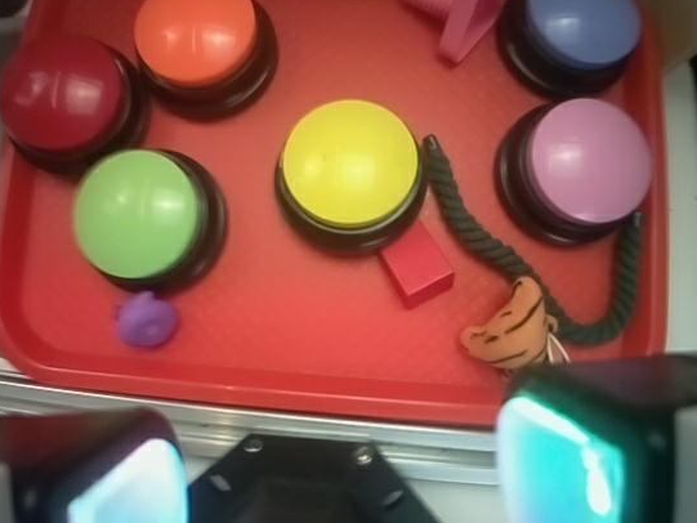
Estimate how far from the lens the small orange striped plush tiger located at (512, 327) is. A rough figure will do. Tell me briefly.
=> Looks like 21 cm.
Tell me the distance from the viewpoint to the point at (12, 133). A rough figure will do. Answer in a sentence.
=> It's 24 cm away.
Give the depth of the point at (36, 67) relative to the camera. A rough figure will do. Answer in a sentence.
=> That's 23 cm.
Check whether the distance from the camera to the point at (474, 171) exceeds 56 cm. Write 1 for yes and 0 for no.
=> 0
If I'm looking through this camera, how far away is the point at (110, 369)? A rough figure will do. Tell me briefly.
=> Close to 24 cm.
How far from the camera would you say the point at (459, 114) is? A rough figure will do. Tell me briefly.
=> Maybe 27 cm.
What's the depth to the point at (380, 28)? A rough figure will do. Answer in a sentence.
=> I'd say 27 cm.
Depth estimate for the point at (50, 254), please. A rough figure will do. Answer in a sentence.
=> I'd estimate 26 cm.
